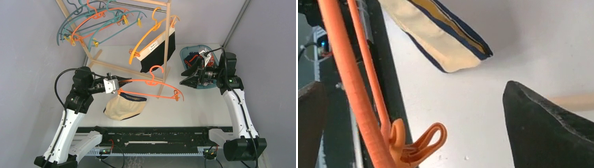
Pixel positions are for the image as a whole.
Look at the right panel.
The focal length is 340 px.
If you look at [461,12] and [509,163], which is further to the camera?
[461,12]

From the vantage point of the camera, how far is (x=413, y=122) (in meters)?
0.53

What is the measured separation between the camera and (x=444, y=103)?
52.4cm

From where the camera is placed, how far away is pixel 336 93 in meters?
0.61

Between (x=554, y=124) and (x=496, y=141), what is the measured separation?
1.232ft

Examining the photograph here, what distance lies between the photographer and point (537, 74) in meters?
0.48

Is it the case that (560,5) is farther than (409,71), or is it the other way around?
(409,71)

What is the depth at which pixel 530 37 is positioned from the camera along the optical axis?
51.3cm

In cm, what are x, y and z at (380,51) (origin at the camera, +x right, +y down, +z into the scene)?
(-12.2, -6.1, 62.5)

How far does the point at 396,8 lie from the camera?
412 mm

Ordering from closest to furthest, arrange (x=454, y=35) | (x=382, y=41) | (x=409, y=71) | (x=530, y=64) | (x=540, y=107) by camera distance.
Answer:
(x=540, y=107)
(x=454, y=35)
(x=530, y=64)
(x=409, y=71)
(x=382, y=41)

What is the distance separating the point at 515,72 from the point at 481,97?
0.06 meters

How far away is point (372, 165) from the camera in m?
0.52

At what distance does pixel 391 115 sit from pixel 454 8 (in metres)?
0.21

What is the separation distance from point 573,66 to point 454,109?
0.17m

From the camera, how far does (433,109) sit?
1.725 ft

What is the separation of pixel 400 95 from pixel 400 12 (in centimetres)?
18.5

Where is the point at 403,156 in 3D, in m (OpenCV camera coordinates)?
(-0.026, 0.044, 0.213)

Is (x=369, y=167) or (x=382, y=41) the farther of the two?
(x=382, y=41)

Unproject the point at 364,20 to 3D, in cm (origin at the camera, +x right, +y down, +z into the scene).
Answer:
(-16.4, -12.8, 66.9)

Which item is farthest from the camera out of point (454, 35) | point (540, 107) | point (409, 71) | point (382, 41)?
point (382, 41)

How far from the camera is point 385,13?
0.66 m

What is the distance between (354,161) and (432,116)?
5.63 inches
